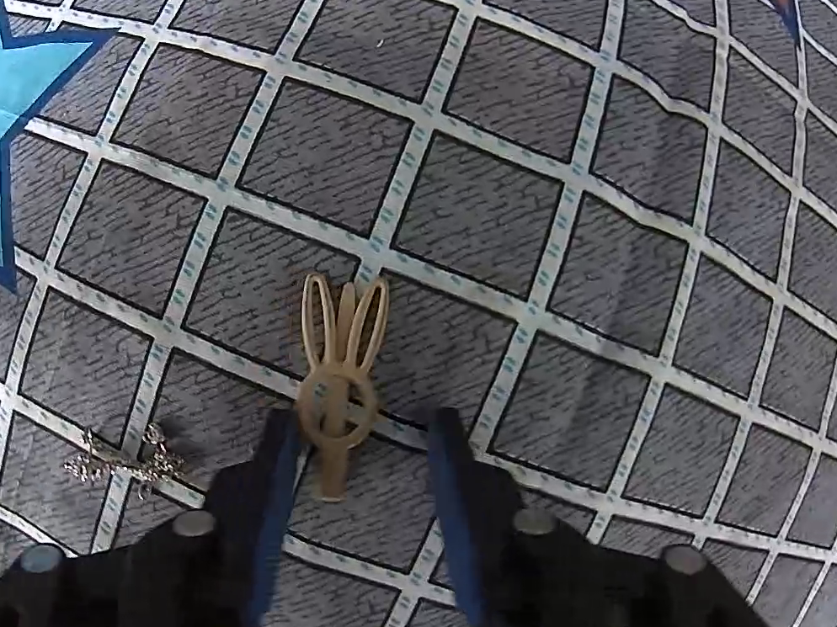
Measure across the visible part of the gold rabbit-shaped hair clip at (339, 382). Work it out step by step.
True size ≈ 5.4 cm
Edges: (331, 500), (346, 284)
Size in the image = √((346 − 331)² + (500 − 284)²) = 217 px
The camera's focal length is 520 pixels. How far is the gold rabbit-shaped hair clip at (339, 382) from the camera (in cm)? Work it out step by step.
Distance = focal length × true size / size in the image = 520 × 5.4 / 217 = 12.9 cm
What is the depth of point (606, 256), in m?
0.126
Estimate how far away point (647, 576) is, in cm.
6.6
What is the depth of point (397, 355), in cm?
12.6
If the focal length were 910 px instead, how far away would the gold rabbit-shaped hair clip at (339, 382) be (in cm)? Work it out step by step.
Distance = focal length × true size / size in the image = 910 × 5.4 / 217 = 22.6 cm
